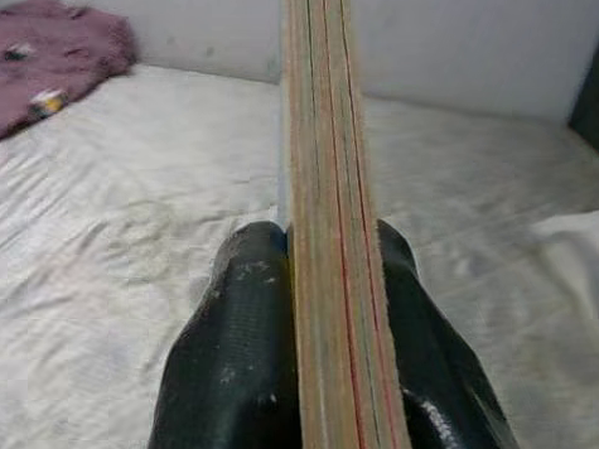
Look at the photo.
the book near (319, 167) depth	7.6 cm
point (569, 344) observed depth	64.6 cm
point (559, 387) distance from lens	58.1 cm
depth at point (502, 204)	95.7 cm
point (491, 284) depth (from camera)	73.4 cm
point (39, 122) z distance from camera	101.8 cm
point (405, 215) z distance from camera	87.5 cm
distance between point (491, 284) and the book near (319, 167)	71.6 cm
